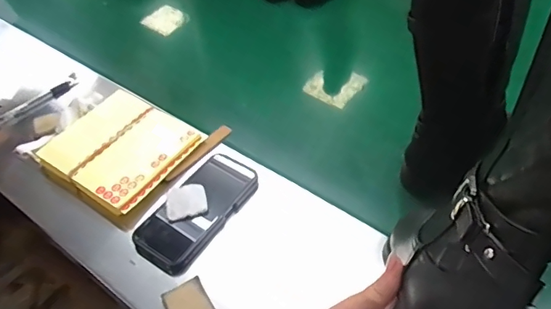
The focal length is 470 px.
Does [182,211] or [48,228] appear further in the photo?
[48,228]

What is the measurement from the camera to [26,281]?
1.324 metres

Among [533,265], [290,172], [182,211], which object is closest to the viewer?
[533,265]

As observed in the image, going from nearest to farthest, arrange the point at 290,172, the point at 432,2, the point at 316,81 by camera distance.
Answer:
the point at 432,2, the point at 316,81, the point at 290,172

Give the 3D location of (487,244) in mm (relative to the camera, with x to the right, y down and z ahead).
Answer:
(116, 49, 255)

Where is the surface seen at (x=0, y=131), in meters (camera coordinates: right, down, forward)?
(-0.441, -0.037, 0.749)

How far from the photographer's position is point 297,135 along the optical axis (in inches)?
54.76

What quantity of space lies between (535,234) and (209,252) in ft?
1.861

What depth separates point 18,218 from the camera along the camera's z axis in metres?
0.867

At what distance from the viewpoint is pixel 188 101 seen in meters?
1.699

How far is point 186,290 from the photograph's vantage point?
513 millimetres

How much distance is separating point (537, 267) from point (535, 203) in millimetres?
36

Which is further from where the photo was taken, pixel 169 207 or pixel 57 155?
pixel 57 155

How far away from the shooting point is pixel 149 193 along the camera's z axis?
0.607 meters

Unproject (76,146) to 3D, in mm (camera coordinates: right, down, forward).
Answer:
(-280, -12, 657)

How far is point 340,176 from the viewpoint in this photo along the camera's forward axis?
1.426m

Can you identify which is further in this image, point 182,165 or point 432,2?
point 182,165

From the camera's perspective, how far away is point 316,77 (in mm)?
1288

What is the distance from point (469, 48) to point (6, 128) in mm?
693

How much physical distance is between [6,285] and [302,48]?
104.1 centimetres

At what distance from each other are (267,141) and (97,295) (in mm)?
636

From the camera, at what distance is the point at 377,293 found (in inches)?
13.65

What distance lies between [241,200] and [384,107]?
0.874m
